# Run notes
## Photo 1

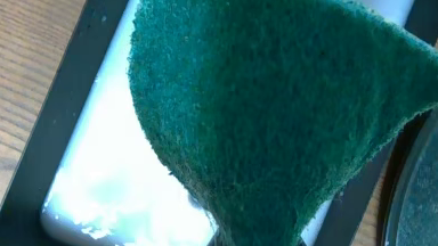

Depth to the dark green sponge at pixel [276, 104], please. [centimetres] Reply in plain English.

Close to 7 centimeters.

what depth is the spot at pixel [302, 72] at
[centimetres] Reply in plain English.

Roughly 7 centimeters from the viewpoint.

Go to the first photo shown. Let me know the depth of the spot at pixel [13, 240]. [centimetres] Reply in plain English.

22 centimeters from the camera.

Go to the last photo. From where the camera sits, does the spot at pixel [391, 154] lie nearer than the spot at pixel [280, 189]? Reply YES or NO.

NO

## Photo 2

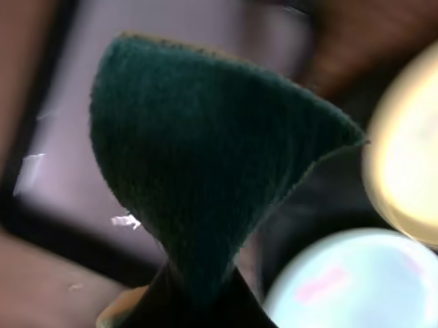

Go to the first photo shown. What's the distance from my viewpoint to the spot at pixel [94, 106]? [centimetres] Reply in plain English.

Roughly 24 centimeters from the viewpoint.

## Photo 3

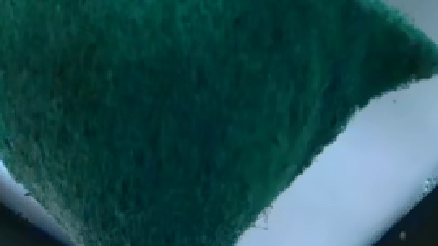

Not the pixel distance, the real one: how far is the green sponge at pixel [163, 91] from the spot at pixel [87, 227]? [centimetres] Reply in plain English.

That's roughly 2 centimeters.

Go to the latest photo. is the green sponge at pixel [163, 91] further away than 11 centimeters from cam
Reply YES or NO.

NO

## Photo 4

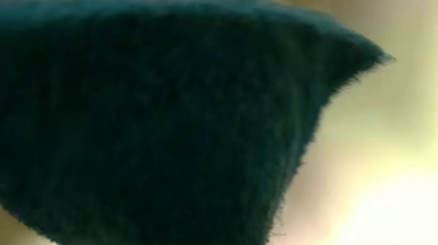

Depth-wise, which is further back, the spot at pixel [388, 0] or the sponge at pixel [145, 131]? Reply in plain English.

Probably the spot at pixel [388, 0].

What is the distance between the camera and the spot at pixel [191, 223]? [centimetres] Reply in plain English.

7 centimeters or so.

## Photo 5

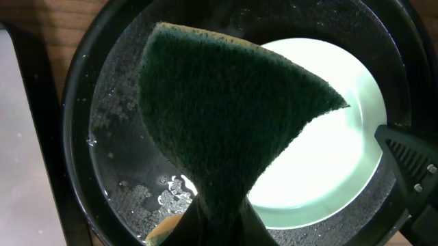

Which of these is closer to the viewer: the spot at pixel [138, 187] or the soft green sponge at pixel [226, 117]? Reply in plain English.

Going with the soft green sponge at pixel [226, 117].

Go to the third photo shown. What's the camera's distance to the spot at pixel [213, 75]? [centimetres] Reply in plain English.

About 7 centimeters.

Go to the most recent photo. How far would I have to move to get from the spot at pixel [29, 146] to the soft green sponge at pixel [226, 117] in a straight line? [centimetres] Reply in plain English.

Looks like 23 centimeters.

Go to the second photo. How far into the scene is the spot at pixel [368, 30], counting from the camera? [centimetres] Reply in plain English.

I'd say 25 centimeters.

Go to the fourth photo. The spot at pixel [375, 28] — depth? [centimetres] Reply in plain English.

I'd say 9 centimeters.

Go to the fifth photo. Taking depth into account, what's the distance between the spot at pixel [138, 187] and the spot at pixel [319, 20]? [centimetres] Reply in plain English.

Close to 24 centimeters.

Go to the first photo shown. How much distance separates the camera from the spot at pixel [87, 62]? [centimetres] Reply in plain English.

Looks like 23 centimeters.

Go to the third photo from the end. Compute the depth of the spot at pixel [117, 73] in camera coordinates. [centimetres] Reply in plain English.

7 centimeters from the camera.

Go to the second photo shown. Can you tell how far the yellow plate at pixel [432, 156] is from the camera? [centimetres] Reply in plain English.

Roughly 26 centimeters from the viewpoint.

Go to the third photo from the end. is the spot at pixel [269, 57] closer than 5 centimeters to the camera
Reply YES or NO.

NO

